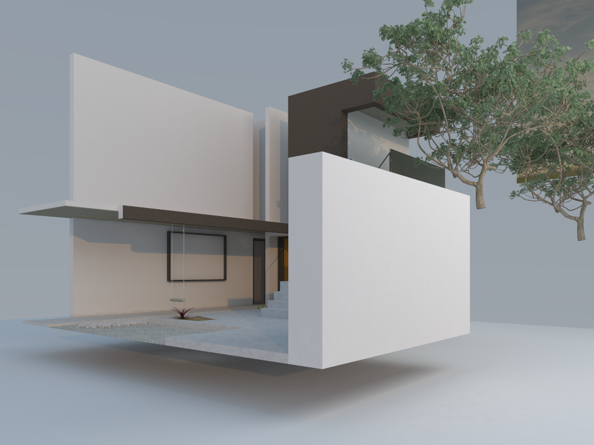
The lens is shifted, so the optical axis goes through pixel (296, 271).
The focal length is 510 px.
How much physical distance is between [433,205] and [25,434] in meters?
6.04

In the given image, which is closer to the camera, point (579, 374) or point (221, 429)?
point (221, 429)

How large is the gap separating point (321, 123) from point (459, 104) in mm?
4668

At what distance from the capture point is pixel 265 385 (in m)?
7.65

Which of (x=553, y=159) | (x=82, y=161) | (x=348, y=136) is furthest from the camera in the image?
(x=553, y=159)

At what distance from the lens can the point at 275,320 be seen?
32.2 feet

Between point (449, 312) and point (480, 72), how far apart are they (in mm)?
5079

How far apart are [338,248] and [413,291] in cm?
189

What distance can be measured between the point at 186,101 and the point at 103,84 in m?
2.38

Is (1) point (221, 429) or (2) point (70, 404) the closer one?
(1) point (221, 429)

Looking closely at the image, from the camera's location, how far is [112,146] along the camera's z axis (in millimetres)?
11942

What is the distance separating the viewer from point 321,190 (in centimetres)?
555

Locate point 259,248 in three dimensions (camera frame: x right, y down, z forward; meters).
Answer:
(-1.15, -0.68, 15.80)

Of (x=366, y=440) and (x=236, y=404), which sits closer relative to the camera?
(x=366, y=440)

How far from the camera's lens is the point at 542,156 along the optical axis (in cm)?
1599

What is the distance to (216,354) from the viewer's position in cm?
1043

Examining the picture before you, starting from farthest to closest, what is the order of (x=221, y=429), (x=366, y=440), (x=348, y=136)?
(x=348, y=136) > (x=221, y=429) > (x=366, y=440)

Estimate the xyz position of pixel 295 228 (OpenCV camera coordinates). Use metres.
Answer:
(-0.02, -0.48, 5.79)

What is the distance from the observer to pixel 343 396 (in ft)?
22.9

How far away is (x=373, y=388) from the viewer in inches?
292

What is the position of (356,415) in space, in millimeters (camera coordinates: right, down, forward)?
(702, 1705, 6045)

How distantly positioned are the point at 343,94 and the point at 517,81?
5.13 m

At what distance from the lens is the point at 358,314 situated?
20.0 feet
